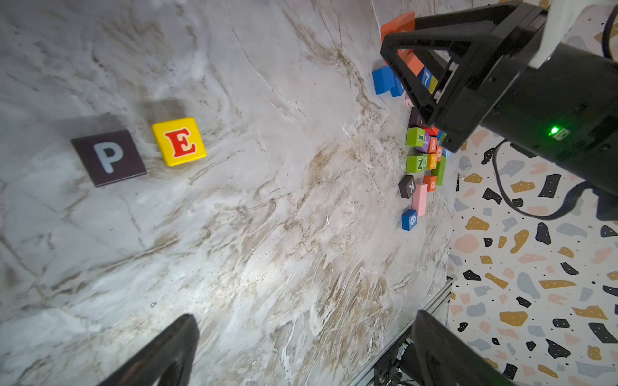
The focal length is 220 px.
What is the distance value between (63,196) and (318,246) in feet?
0.78

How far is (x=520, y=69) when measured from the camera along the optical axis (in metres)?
0.12

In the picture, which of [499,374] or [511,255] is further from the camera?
[511,255]

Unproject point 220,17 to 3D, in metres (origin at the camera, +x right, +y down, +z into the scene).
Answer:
(-0.070, -0.142, 0.180)

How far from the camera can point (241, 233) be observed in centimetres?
22.2

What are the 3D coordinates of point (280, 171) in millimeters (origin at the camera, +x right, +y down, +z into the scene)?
(-27, -30, 239)

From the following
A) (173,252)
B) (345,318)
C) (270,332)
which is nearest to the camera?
(173,252)

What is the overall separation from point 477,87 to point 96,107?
0.810 ft

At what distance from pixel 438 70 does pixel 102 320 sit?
13.40 inches

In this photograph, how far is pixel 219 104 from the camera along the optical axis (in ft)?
0.62

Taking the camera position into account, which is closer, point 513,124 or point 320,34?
point 513,124

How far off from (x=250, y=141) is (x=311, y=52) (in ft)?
0.39

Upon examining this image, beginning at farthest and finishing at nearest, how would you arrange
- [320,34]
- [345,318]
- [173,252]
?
[345,318]
[320,34]
[173,252]

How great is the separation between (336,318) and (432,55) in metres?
0.34

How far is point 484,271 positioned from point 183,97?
785 millimetres

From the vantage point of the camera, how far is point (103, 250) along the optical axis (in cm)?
15.8

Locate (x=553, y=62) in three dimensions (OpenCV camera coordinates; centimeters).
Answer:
(14.6, -7.6, 12.8)

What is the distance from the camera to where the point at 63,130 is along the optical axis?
13.7 centimetres

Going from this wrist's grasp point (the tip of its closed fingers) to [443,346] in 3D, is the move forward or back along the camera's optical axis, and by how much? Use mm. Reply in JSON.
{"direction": "back", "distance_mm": 21}

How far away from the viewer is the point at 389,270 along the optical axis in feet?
1.39

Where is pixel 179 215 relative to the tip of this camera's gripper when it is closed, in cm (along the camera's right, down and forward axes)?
(-10.8, -3.9, 8.9)

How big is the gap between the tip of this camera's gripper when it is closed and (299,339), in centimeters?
24.0

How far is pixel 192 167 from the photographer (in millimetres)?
185

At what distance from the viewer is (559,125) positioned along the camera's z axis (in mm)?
132

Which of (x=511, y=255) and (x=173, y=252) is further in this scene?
(x=511, y=255)

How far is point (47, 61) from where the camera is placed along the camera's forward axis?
12.9 centimetres

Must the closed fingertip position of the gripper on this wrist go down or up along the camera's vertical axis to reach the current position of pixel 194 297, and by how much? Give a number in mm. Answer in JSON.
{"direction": "down", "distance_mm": 34}
